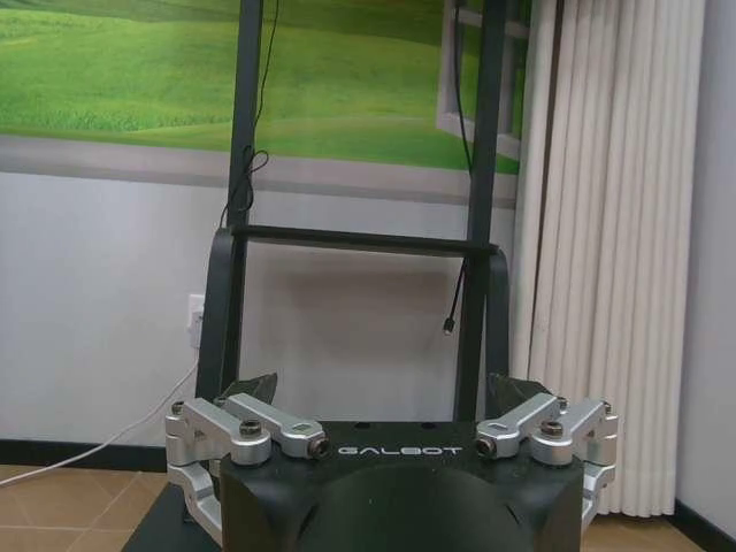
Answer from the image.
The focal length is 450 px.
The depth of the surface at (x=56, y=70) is 1034 millimeters.
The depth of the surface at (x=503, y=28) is 964 millimeters.
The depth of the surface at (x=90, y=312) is 1061 millimeters.
